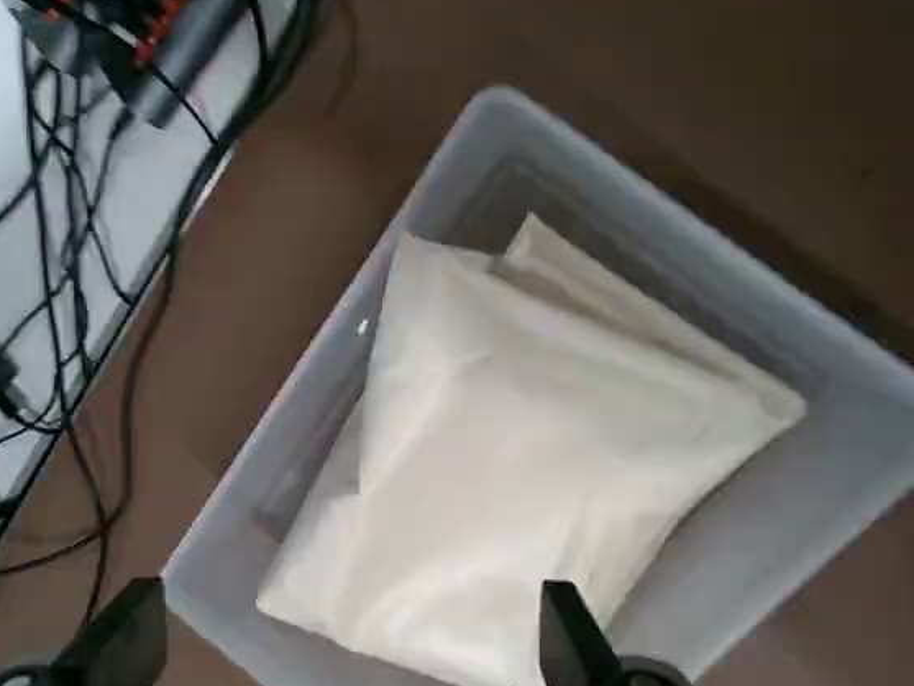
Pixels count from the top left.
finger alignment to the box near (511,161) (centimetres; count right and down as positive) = 7.3, -15.1
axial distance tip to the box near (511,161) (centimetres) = 23.2
